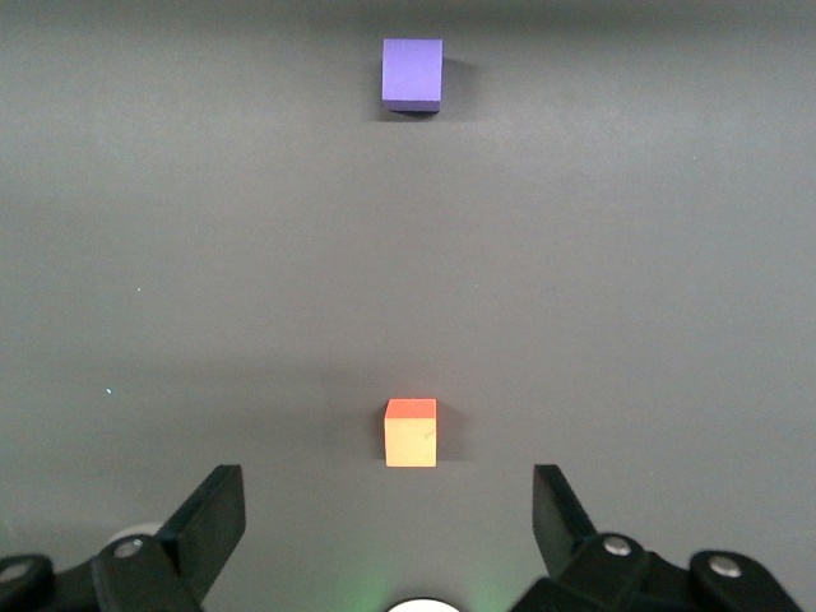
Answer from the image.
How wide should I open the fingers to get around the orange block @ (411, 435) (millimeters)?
63
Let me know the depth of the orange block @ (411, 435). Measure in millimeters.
591
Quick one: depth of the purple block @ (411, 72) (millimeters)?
516
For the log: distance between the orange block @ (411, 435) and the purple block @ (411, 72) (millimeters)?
408
